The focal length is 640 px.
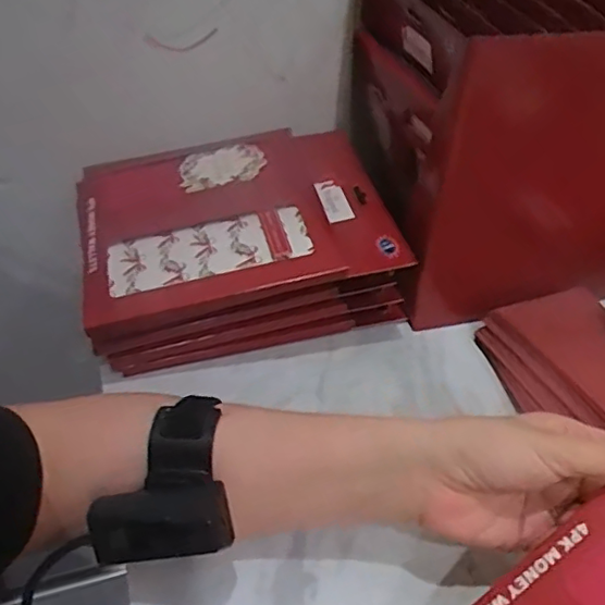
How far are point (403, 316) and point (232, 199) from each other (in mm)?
173

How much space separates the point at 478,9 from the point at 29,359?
0.54m

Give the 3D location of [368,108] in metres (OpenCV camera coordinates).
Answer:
(0.056, -0.165, 0.548)

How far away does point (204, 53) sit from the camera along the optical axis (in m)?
0.56

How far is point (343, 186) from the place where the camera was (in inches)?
21.32

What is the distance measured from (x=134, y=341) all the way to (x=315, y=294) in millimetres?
137

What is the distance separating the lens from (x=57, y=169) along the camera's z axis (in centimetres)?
56.2

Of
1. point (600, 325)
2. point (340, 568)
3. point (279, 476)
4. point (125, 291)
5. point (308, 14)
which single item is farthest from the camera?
point (308, 14)

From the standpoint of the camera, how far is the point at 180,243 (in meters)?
0.48

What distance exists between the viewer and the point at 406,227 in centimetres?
51.0

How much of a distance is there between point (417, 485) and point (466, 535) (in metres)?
0.04

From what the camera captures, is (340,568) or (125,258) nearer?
(340,568)

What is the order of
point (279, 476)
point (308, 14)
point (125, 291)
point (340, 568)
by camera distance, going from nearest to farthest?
point (279, 476)
point (340, 568)
point (125, 291)
point (308, 14)

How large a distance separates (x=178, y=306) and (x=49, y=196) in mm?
208

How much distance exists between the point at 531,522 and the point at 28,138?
1.546 feet

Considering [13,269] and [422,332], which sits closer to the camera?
[422,332]

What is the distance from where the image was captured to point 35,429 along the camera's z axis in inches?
14.55

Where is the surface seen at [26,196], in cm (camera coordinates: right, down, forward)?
(-24.1, -9.3, 56.4)

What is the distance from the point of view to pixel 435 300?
53.7cm

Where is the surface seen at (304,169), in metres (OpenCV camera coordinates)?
(0.001, -0.113, 0.545)

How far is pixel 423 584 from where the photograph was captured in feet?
1.23

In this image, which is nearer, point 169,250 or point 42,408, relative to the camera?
point 42,408

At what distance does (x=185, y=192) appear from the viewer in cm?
52.1
